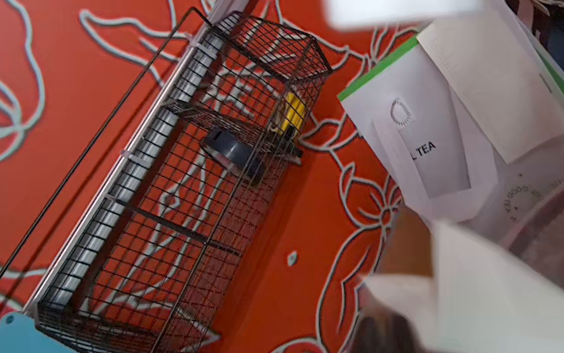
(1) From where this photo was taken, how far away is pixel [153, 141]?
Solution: About 547 millimetres
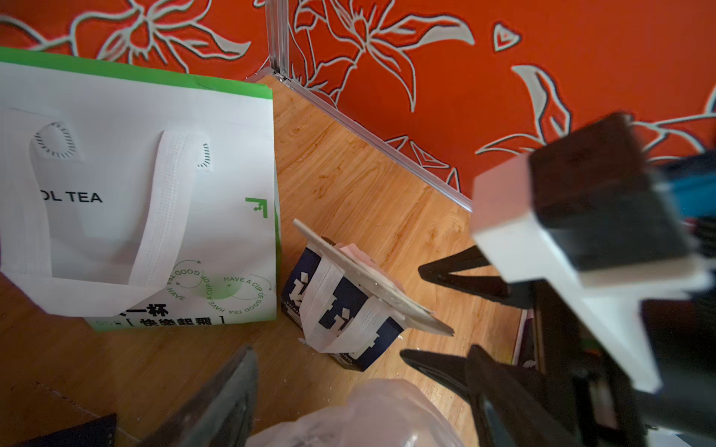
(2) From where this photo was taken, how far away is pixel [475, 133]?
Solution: About 515 millimetres
